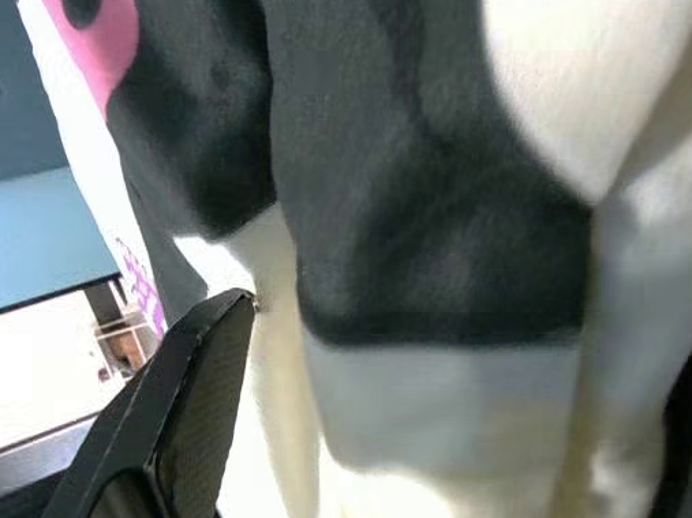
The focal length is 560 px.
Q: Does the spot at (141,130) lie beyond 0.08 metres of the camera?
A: yes
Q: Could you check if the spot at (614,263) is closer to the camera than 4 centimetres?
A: no
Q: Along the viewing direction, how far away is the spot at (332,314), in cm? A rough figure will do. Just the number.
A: 8
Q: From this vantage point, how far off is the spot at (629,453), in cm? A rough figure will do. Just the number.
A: 8
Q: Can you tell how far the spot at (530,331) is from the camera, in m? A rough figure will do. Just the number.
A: 0.07
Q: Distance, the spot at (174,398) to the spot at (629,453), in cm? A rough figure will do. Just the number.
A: 6
